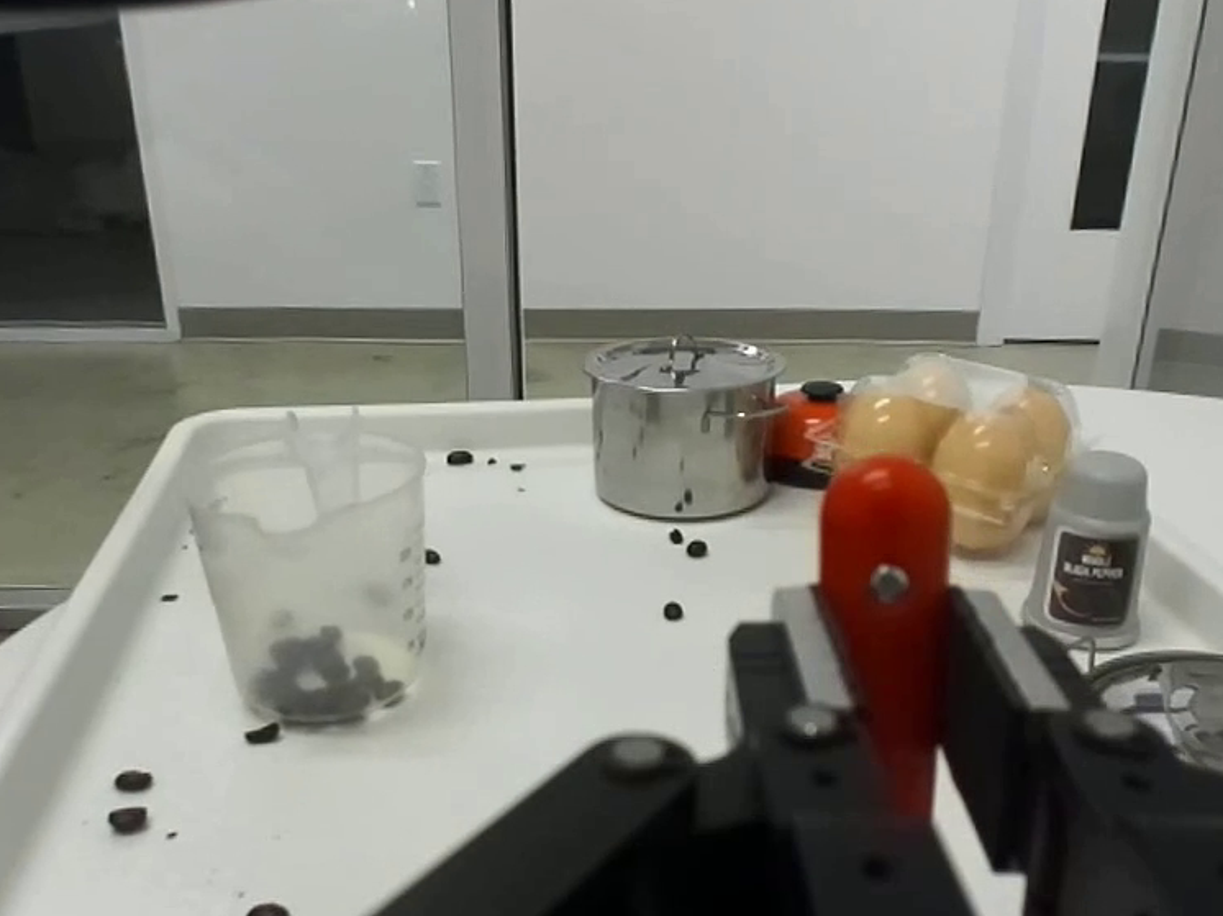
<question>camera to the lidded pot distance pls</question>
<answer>Approx. 21.7 in</answer>
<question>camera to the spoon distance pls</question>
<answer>Approx. 6.4 in</answer>
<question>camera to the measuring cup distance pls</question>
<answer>Approx. 15.0 in</answer>
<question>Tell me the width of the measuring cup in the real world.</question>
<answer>Approx. 2.8 in</answer>
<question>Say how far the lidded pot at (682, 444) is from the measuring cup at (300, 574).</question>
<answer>Approx. 8.5 in</answer>
